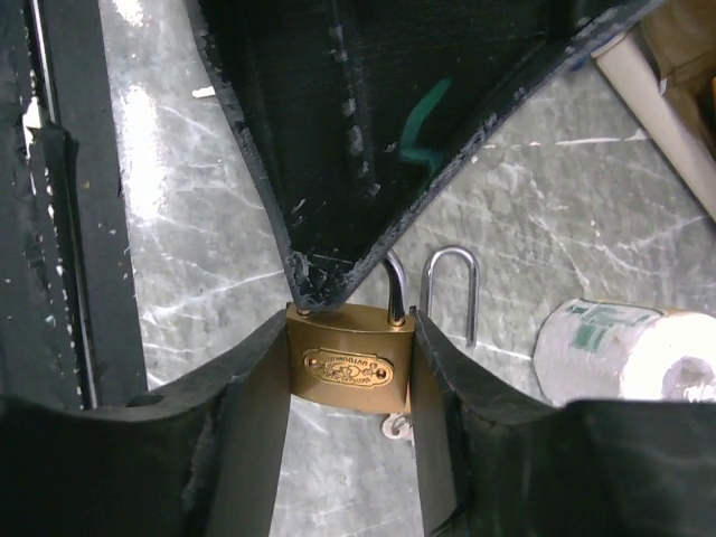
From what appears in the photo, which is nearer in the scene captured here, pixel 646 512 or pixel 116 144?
pixel 646 512

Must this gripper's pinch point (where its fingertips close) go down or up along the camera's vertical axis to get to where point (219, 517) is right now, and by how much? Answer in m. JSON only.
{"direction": "down", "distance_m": 0.024}

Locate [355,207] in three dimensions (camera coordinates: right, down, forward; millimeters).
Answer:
(-2, -13, 96)

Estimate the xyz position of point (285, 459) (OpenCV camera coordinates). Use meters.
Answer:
(-0.059, 0.141, 0.319)

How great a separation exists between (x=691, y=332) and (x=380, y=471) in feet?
0.774

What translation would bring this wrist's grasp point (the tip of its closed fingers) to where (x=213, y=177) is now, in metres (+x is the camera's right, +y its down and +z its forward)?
(-0.100, -0.080, 0.153)

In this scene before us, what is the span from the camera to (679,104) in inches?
13.65

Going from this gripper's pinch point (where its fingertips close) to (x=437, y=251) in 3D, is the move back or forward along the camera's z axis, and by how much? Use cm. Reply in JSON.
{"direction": "forward", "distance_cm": 19.0}

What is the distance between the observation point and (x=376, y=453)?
335 mm

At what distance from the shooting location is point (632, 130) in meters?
0.377

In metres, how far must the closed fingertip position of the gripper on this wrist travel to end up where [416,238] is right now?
0.196

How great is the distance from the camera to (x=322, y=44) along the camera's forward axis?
80 millimetres

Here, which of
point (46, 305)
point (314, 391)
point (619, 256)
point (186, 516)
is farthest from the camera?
point (619, 256)

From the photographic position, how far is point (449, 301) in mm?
344

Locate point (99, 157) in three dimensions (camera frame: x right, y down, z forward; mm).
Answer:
(-177, -72, 289)

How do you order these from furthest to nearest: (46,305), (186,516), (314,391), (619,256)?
1. (619,256)
2. (46,305)
3. (314,391)
4. (186,516)

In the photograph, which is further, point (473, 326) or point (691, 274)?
point (691, 274)

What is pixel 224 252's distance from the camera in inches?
12.01

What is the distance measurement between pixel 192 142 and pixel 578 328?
30.5cm

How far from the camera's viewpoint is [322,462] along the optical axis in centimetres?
32.5

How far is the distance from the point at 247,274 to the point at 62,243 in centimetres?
11.9

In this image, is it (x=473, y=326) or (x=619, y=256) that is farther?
(x=619, y=256)

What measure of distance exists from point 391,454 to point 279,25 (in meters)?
0.322

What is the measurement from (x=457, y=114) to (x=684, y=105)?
36.9 centimetres

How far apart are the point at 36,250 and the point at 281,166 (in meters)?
0.267

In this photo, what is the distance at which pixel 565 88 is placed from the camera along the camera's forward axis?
361 mm

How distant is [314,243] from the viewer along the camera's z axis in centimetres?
10.2
